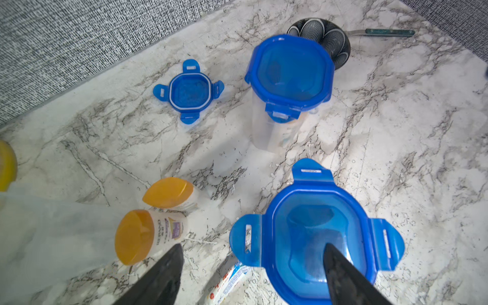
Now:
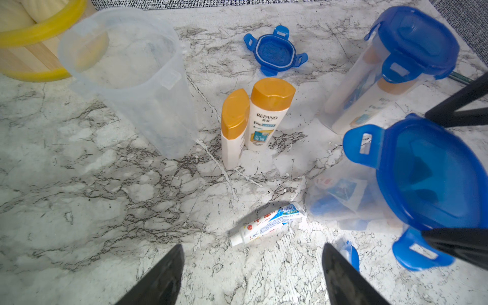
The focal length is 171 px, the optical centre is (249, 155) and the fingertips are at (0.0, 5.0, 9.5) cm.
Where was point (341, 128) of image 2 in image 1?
[274, 149]
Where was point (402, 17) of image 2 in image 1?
[269, 54]
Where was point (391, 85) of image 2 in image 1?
[286, 123]
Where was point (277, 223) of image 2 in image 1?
[239, 276]
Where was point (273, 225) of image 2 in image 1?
[235, 279]
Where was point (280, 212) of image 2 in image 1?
[236, 267]
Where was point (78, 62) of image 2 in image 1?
out of view
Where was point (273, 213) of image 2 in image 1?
[230, 271]
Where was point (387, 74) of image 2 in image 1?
[275, 119]
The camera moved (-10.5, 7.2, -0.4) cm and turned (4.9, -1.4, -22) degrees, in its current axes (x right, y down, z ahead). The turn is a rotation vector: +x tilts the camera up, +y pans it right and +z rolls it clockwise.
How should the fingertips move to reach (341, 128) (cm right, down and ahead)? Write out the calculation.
Match in image 1: (274, 149)
Lens distortion: small
Corrected for the turn = (274, 149) rotated by (-4.9, 1.4, 22) degrees = (276, 174)
Shift in x = 276 - 341 = -65 px
Pixels from centre = 276 - 249 = 27 px
Depth = (focal length * move right - pixels from centre * move ahead) / shift = (171 * (-10.5) - 27 * (-0.4)) / (-65) = (-1795.5 - (-10.8)) / (-65) = -1784.7 / (-65) = 27.5 cm
Right of the camera: about 14.8 cm
Down from the camera: about -4.1 cm
Offset = (right, down, depth) - fingertips = (14.8, -4.1, 27.5) - (0.0, 5.0, 9.5) = (14.8, -9.1, 18.0) cm
Between the fingers? no
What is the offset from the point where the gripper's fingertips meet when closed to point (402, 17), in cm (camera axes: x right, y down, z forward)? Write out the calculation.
Match in image 1: (269, 54)
Lens distortion: small
Corrected for the turn = (269, 54) rotated by (-4.9, 1.4, 22) degrees = (305, 87)
Shift in x = 305 - 402 = -97 px
Pixels from centre = 305 - 249 = 56 px
Depth = (focal length * move right - pixels from centre * move ahead) / shift = (171 * (-10.5) - 56 * (-0.4)) / (-97) = (-1795.5 - (-22.4)) / (-97) = -1773.1 / (-97) = 18.3 cm
Right of the camera: about 16.4 cm
Down from the camera: about -13.8 cm
Offset = (right, down, depth) - fingertips = (16.4, -13.8, 18.3) - (0.0, 5.0, 9.5) = (16.4, -18.8, 8.8) cm
Between the fingers? no
